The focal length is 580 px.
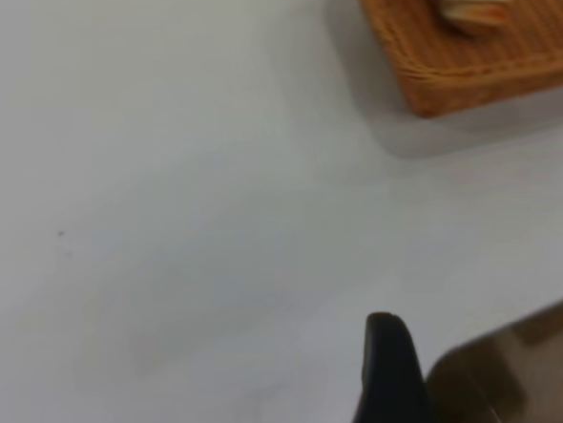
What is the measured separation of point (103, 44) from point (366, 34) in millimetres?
242

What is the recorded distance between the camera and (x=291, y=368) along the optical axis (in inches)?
15.04

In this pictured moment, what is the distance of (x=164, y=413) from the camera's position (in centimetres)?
37.1

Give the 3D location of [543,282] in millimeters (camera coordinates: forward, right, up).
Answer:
(413, 184, -50)

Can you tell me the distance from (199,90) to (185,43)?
0.058 metres

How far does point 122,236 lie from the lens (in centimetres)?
44.1

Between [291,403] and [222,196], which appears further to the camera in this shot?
[222,196]

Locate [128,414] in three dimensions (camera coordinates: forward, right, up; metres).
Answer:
(0.371, -0.097, -0.129)

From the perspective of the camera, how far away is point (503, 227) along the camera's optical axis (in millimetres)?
435

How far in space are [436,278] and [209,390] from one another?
0.572ft

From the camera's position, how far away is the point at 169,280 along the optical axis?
1.378ft

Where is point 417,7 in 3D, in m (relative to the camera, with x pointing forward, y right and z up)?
(0.551, 0.126, 0.190)

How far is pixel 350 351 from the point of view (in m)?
0.386

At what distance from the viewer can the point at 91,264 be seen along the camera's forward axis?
0.430 m

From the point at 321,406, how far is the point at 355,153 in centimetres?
20.3

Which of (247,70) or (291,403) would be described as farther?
(247,70)

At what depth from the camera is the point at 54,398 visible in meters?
0.379

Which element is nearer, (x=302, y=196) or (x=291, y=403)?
(x=291, y=403)

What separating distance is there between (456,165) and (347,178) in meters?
0.087

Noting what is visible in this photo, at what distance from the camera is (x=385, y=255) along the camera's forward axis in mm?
424

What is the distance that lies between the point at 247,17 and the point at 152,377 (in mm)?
345
